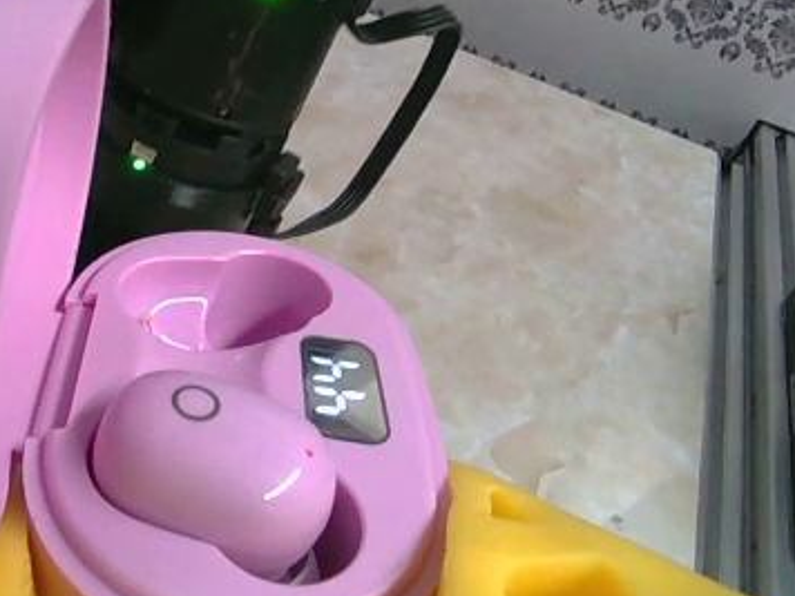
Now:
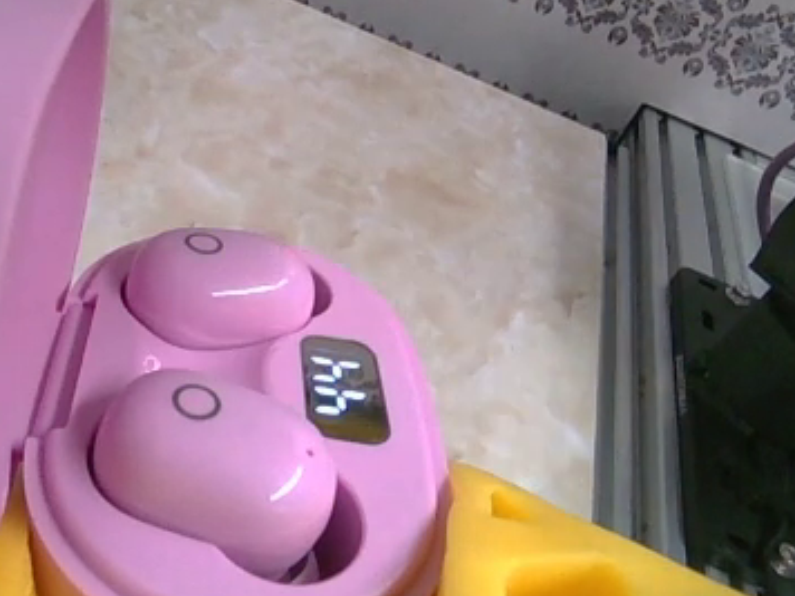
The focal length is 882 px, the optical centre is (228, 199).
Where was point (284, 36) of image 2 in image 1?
[387, 59]
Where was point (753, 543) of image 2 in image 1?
out of view
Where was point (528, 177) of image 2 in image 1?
[634, 195]
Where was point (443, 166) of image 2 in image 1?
[546, 184]
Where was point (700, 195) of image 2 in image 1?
out of view
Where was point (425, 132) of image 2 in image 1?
[528, 151]
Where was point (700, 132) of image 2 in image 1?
out of view
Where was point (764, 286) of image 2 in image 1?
out of view
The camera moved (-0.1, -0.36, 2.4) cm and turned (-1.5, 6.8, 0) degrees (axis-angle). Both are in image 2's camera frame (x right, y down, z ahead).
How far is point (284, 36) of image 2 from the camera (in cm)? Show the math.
Same point in image 1: (387, 59)
Lens distortion: small
With the camera's turn undone = (387, 59) rotated by (1.5, -6.8, 0) degrees = (281, 37)
Shift in x = 281 - 284 = -3 px, too small to triangulate
Depth by eye ≈ 61.3 cm
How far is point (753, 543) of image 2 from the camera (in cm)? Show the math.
Same point in image 1: out of view, so can't triangulate
Depth by eye ≈ 36.4 cm
